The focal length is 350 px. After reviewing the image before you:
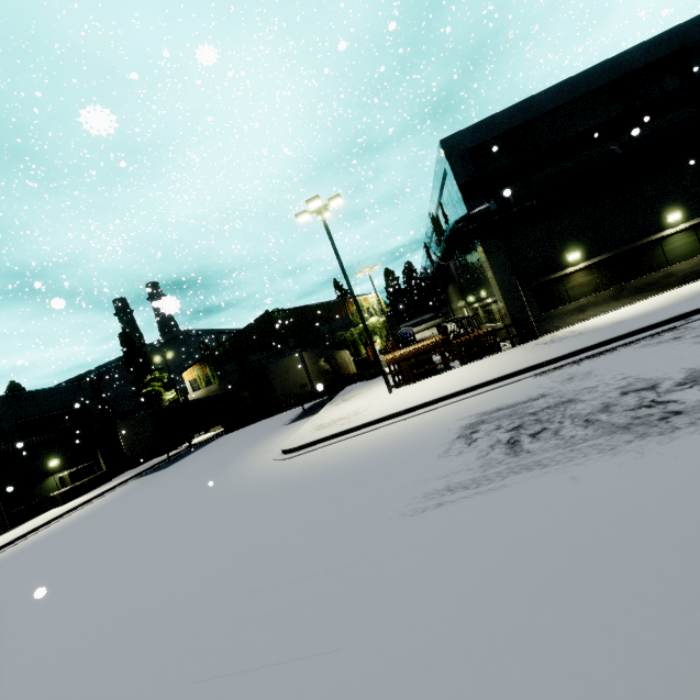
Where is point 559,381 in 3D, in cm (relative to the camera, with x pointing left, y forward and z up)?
(-586, 982, -89)

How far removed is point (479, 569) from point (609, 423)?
4098 millimetres

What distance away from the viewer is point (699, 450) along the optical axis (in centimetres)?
469

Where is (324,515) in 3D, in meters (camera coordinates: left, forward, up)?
(0.51, 7.11, -3.35)

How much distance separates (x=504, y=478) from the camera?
231 inches

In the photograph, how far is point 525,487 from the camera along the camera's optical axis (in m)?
5.38

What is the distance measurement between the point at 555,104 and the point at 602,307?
32.4 feet

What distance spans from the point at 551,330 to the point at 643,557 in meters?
16.1

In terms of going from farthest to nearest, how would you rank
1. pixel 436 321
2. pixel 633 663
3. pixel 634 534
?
pixel 436 321, pixel 634 534, pixel 633 663

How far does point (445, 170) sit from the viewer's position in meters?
19.1

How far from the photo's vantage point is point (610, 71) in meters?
16.2

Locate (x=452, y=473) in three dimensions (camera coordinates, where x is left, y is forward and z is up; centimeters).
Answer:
(-198, 680, -238)

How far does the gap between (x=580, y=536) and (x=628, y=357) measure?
7.79 metres

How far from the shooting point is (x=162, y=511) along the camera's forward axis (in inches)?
498

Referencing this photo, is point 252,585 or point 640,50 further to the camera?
point 640,50

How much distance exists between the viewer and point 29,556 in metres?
13.7

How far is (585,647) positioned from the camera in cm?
283

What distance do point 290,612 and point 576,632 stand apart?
332 centimetres

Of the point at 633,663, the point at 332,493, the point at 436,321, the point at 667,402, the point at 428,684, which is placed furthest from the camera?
the point at 436,321

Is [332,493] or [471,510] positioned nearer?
[471,510]

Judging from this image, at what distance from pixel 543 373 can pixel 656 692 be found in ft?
32.9

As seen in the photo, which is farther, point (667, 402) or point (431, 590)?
point (667, 402)

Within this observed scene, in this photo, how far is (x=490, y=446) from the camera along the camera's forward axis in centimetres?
734
